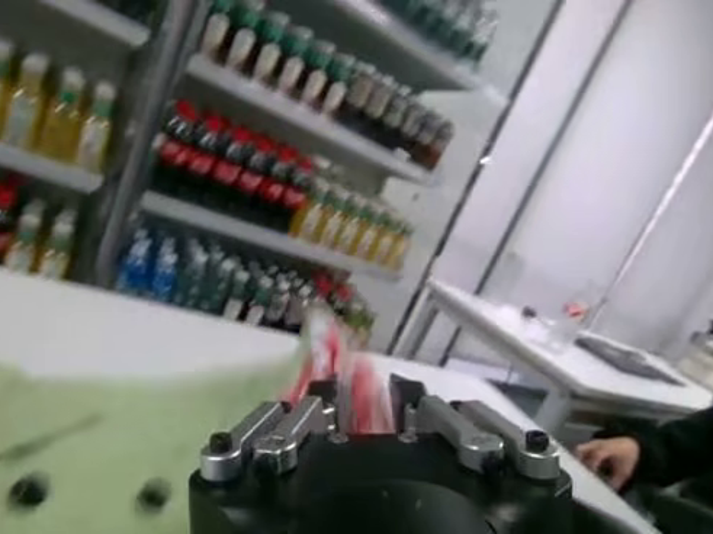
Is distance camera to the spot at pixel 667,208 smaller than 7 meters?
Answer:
yes
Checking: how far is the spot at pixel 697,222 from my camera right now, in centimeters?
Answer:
312.8
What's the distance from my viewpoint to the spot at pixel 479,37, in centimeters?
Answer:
154.7
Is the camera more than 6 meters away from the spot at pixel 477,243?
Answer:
no
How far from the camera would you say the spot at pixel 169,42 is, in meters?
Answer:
1.030
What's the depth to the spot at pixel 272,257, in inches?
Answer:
64.4
